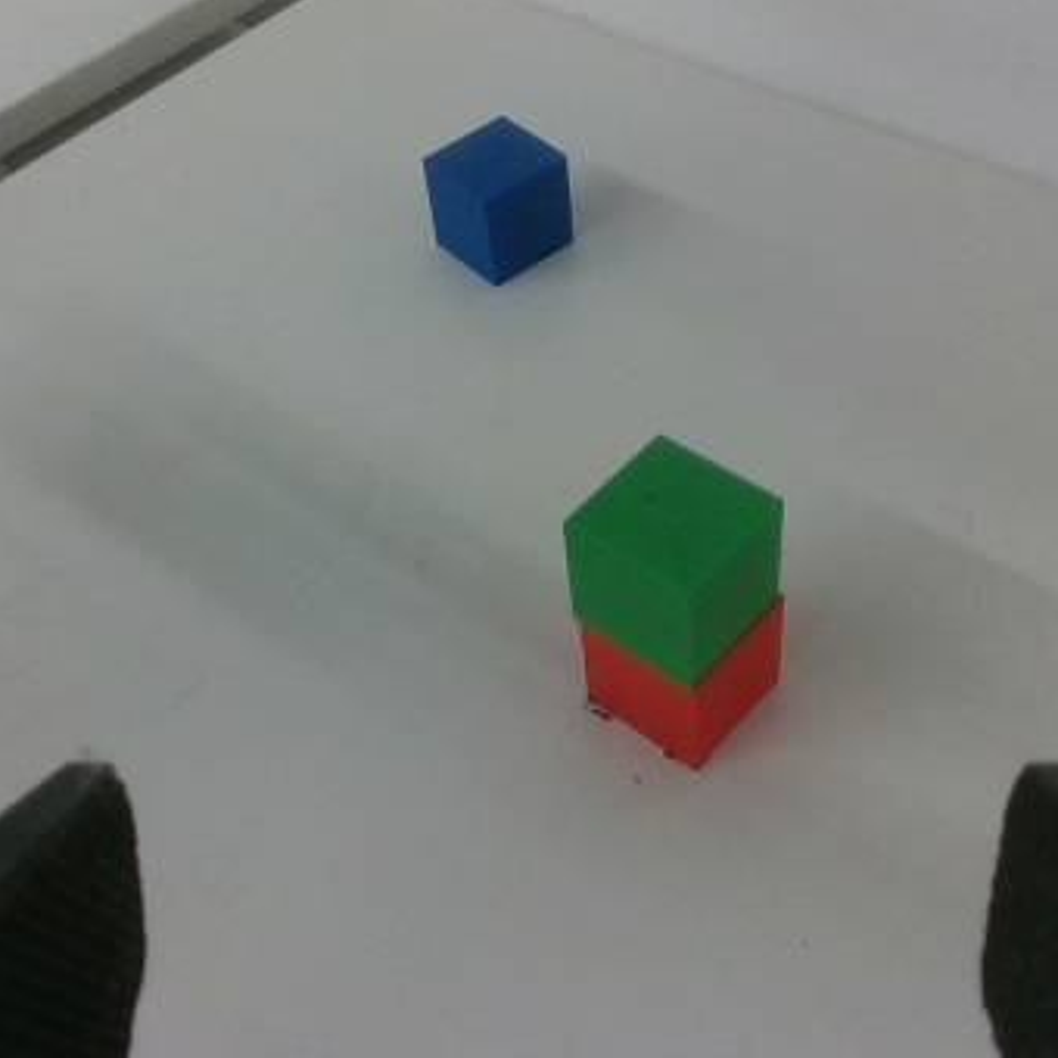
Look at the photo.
how wide the blue cube at pixel (496, 194) is? No need to be exact. Tell me briefly.
About 7 centimeters, judging by the image.
The blue cube at pixel (496, 194) — depth? No need to be exact. Tell me briefly.
65 centimeters or so.
How far apart, point to point, are the red cube at pixel (692, 686) and the green cube at pixel (673, 546)? No need to be exact. Tell me briefly.
Estimated: 5 centimeters.
